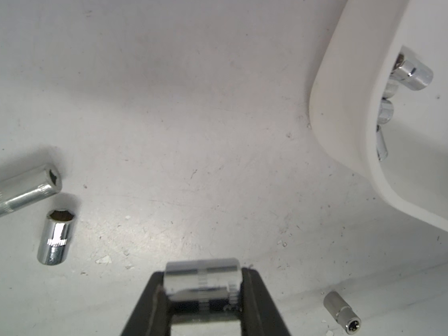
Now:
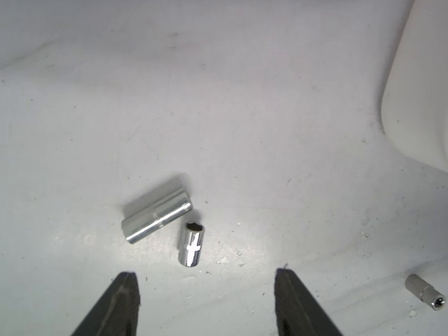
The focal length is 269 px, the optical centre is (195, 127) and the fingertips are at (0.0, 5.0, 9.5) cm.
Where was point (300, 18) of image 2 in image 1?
out of view
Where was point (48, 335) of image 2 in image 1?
out of view
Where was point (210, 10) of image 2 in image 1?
out of view
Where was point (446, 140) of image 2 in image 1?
[363, 147]
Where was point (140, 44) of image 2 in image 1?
out of view
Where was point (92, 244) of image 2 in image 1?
out of view
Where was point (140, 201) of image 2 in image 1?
out of view
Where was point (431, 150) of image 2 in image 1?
[352, 156]
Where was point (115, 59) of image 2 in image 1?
out of view
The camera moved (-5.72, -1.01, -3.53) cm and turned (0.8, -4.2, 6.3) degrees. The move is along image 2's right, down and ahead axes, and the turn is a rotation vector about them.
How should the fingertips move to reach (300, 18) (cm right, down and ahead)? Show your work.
In image 1: out of view, so can't triangulate
Depth ~ 18.9 cm
Right of the camera ~ 7.4 cm
Down from the camera ~ -7.2 cm
From the fingertips = (right, down, depth) - fingertips = (7.4, -7.2, 18.9) - (0.0, 5.0, 9.5) = (7.4, -12.2, 9.4) cm
If I closed now, would that point be between the fingertips? no
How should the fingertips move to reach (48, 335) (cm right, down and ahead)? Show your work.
In image 1: out of view, so can't triangulate
Depth ~ 19.1 cm
Right of the camera ~ -10.5 cm
Down from the camera ~ 13.9 cm
From the fingertips = (right, down, depth) - fingertips = (-10.5, 13.9, 19.1) - (0.0, 5.0, 9.5) = (-10.5, 8.9, 9.6) cm
If I closed now, would that point be between the fingertips? no
